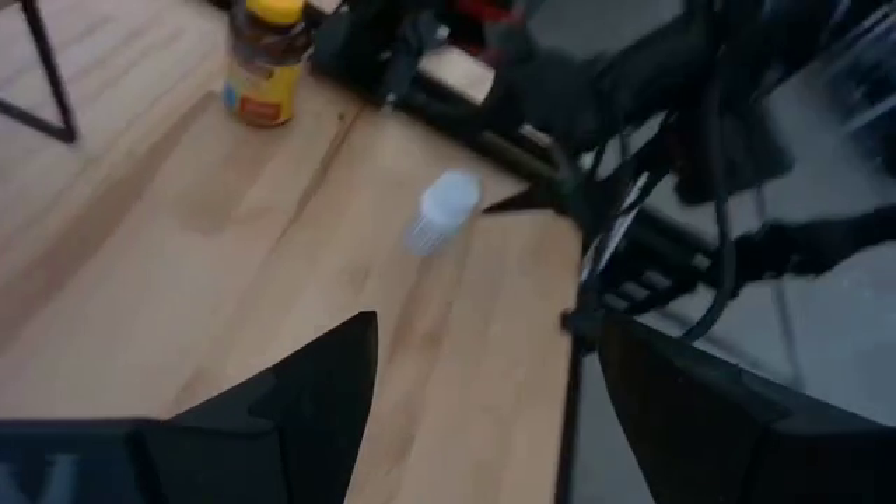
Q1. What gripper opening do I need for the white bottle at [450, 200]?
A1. Close to 50 millimeters.

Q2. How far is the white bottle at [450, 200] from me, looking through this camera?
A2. I'd say 422 millimeters.

